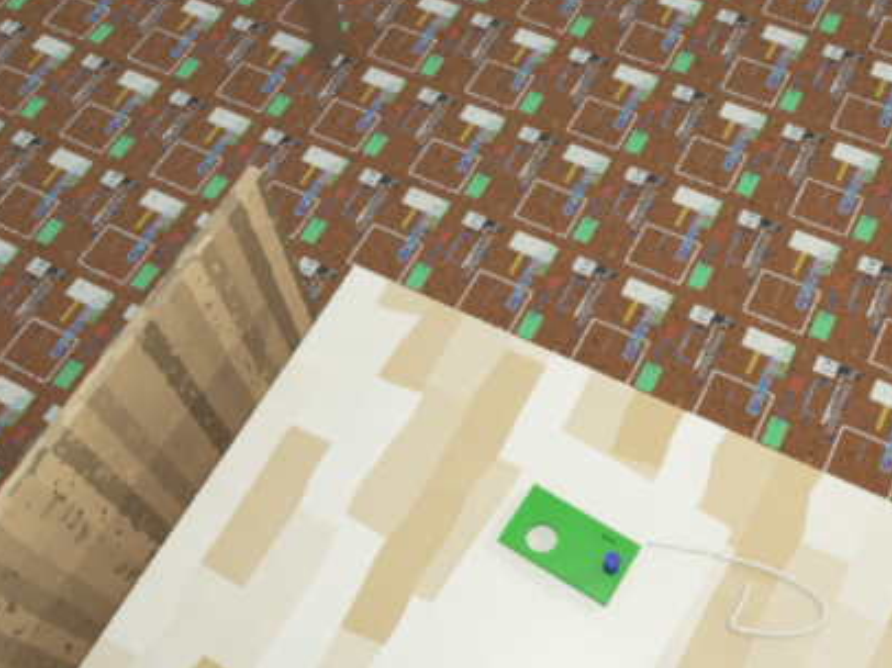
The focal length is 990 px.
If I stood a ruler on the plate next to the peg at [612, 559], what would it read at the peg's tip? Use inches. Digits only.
1.1

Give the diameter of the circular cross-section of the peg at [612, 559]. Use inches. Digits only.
0.7

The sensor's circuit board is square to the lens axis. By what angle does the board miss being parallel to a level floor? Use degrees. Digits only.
30

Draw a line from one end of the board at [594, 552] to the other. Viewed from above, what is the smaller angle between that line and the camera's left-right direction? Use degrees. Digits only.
34

